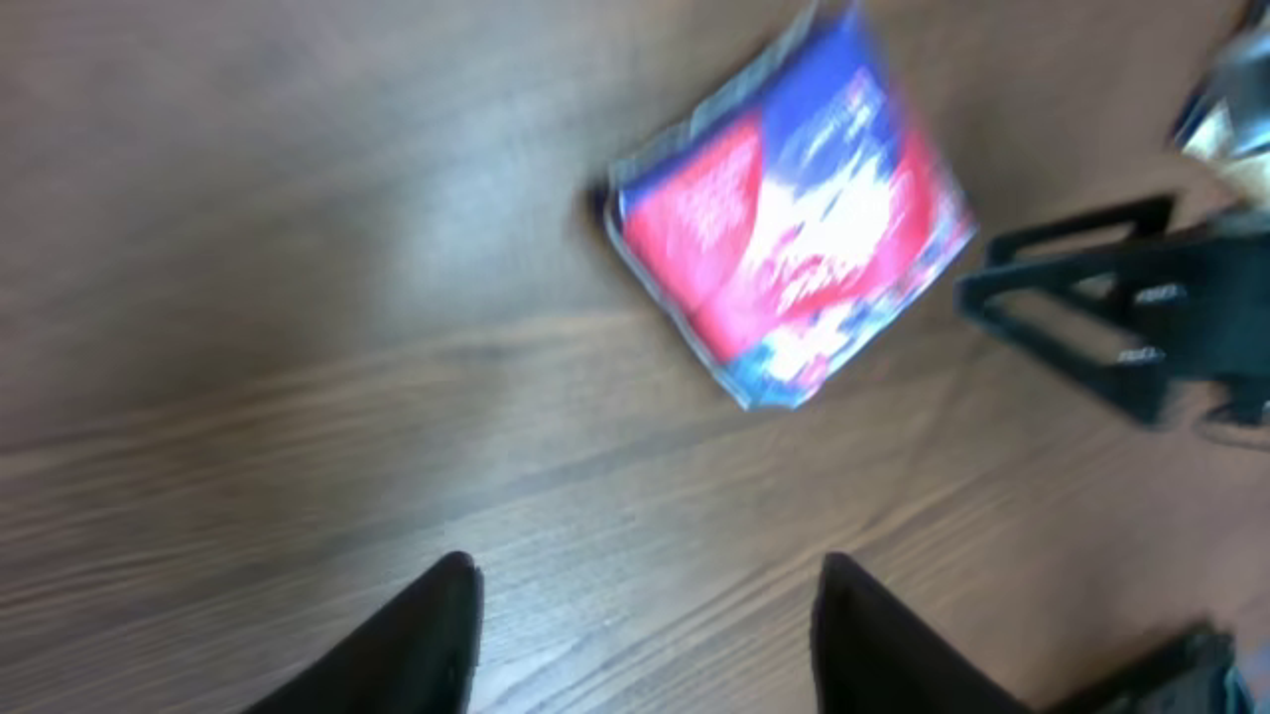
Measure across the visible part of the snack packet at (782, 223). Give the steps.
Real size ~ 12.7 cm
Endpoints: (669, 315), (907, 124)
Apparent size = sqrt((907 - 669)**2 + (315 - 124)**2) = 305 px
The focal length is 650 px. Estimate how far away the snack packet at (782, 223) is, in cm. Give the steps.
Depth = focal length * real size / apparent size = 650 * 12.7 / 305 = 27.1 cm
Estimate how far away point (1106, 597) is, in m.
0.465
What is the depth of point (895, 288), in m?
0.278
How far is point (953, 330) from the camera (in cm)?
36.9
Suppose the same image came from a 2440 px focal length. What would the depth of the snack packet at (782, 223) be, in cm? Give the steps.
Depth = focal length * real size / apparent size = 2440 * 12.7 / 305 = 101.6 cm
